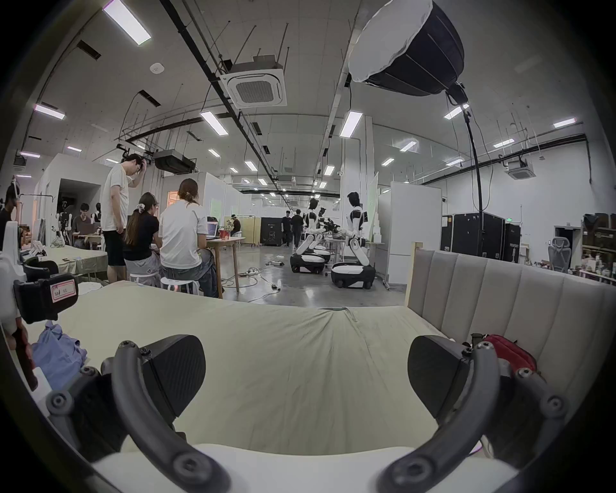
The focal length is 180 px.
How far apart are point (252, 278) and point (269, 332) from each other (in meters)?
2.50

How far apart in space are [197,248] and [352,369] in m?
1.41

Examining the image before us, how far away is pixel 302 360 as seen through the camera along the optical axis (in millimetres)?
505

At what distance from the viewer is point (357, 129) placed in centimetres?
530.9

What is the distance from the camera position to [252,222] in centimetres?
746.7

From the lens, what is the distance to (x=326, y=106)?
4602 mm

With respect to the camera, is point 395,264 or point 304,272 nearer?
point 395,264

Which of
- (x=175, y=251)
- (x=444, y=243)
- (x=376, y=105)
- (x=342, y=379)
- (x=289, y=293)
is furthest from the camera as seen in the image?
(x=376, y=105)

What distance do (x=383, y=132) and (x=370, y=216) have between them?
447.9 cm

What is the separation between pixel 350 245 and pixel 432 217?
59.99 inches

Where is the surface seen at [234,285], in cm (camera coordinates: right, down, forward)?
(-109.3, 57.8, 254.0)

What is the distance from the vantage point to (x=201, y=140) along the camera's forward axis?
575.4cm

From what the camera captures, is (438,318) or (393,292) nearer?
(438,318)

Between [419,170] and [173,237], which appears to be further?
[419,170]

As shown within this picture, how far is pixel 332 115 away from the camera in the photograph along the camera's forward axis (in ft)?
13.53

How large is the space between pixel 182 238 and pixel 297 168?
25.117 ft

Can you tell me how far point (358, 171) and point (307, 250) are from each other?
3.31 meters

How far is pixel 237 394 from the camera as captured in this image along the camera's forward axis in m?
0.33

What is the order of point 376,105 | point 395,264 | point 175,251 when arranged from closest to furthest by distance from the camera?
point 175,251 < point 395,264 < point 376,105

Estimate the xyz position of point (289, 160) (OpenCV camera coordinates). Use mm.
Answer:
(-823, -3899, 7612)

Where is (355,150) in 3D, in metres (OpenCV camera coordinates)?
(1.586, -3.225, 5.430)

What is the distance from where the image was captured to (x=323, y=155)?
6746 mm

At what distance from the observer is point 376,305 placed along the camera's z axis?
7.005 feet
